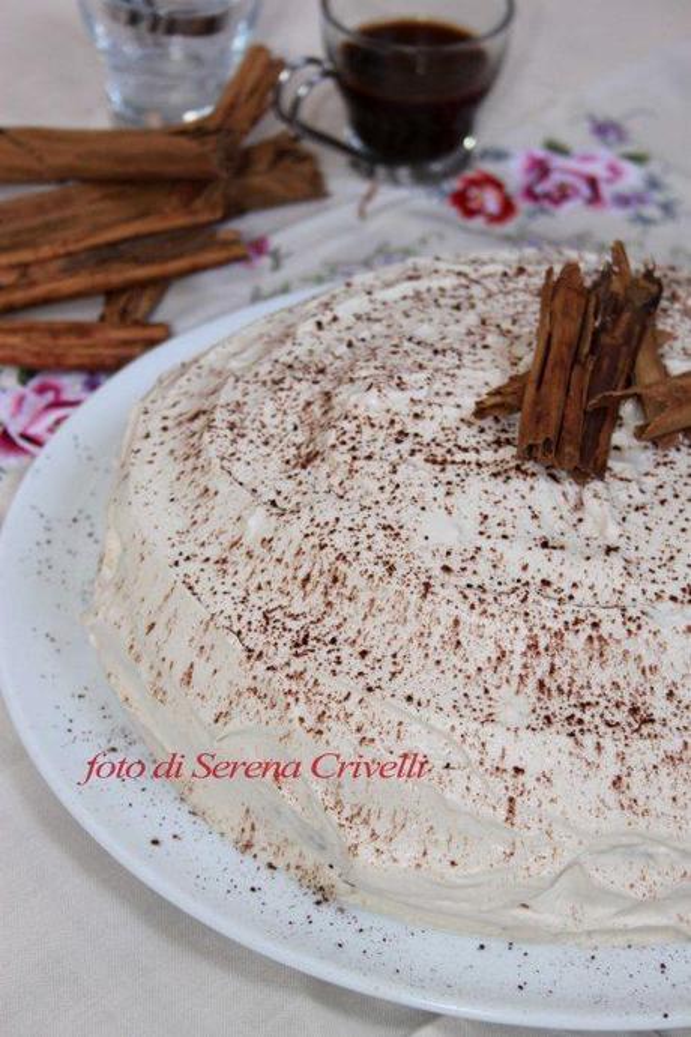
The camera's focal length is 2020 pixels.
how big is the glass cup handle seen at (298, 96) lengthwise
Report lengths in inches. 1.7 inches
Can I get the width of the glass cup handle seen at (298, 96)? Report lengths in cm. 2.3 centimetres
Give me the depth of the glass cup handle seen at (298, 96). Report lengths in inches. 26.0 inches
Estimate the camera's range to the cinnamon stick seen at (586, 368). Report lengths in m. 0.493 metres
